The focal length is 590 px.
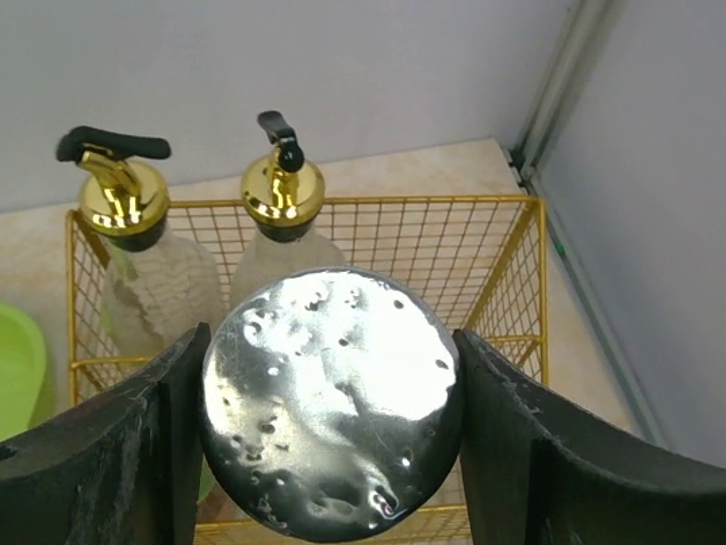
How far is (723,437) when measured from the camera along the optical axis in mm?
467

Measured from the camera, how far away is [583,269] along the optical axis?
2.040 feet

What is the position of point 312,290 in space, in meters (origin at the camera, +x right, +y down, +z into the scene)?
(-0.011, 0.004, 0.124)

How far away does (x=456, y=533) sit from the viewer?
449 millimetres

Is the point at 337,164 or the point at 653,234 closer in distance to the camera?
the point at 653,234

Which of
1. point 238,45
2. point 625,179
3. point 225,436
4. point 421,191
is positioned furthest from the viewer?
point 421,191

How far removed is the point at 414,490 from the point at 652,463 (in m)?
0.054

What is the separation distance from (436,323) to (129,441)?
2.58 inches

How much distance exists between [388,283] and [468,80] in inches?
19.97

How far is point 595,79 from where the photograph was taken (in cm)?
54.8

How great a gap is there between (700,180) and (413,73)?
0.267 m

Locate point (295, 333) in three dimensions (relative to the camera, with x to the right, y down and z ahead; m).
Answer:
(-0.014, 0.012, 0.120)

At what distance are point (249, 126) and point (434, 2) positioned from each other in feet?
0.676

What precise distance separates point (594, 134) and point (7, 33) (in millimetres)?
514

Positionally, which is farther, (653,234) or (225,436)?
(653,234)

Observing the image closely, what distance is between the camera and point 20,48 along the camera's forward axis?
0.440 meters

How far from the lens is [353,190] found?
62.0cm

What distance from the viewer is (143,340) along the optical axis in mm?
303

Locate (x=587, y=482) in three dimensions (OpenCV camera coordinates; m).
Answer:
(0.024, 0.022, 0.062)

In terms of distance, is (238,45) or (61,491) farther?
(238,45)

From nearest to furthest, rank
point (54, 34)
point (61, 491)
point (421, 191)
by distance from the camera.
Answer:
point (61, 491) < point (54, 34) < point (421, 191)

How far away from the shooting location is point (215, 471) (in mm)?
112

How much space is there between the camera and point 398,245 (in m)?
0.582
